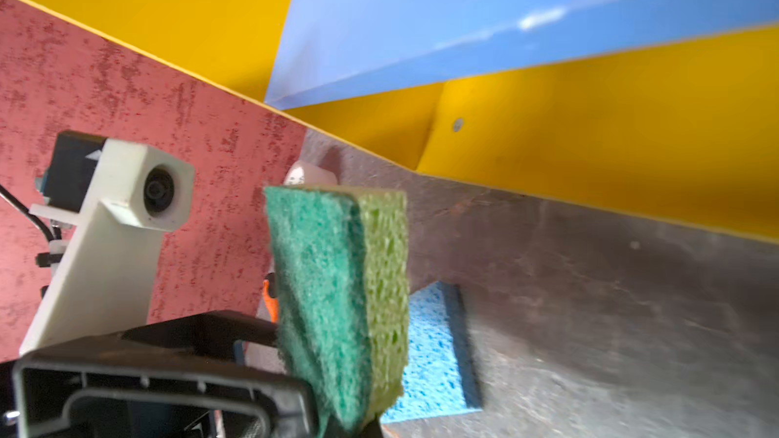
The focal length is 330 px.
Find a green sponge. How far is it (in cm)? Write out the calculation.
Position in the image: (337, 228)
Edge pixels: (334, 187), (351, 434)
Size in the image = sqrt((351 - 334)^2 + (434 - 187)^2) = 248 px
True size: about 5.6 cm
Depth = focal length * true size / size in the image = 330 * 5.6 / 248 = 7.5 cm
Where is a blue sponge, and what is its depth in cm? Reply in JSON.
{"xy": [441, 391], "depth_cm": 20.4}
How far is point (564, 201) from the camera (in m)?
0.178
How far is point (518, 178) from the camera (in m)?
0.195
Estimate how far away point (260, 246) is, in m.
0.645
